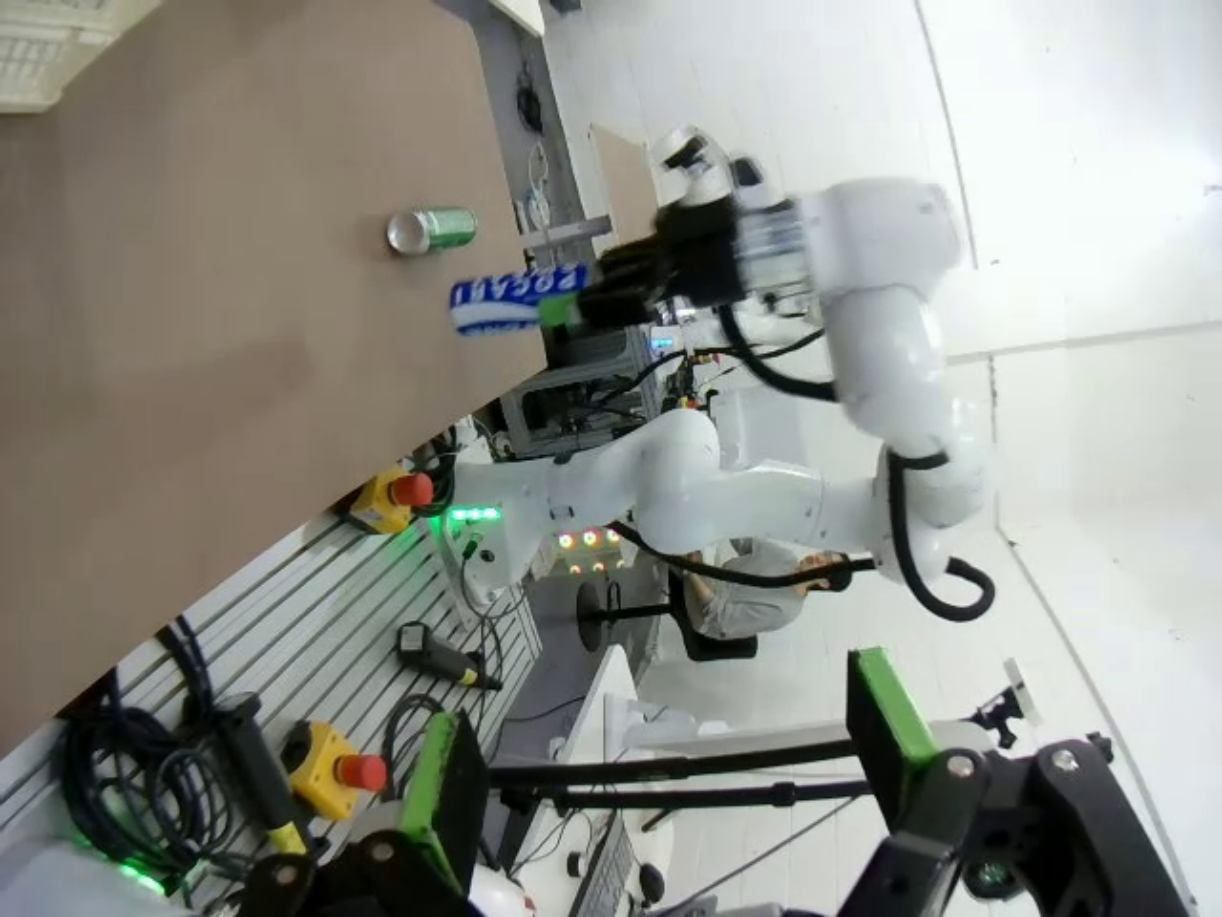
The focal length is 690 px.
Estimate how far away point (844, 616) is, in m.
3.853
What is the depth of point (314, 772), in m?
0.580
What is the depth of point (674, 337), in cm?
274.0
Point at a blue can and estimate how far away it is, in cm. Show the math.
Position in the image: (499, 304)
Edges: (516, 274), (523, 327)
Size in pixels = √((523 - 516)² + (327 - 274)²) = 53 px
Actual size ≈ 4.7 cm
Depth = focal length × actual size / size in pixels = 690 × 4.7 / 53 = 61.2 cm
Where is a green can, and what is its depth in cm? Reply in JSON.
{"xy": [440, 228], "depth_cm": 70.9}
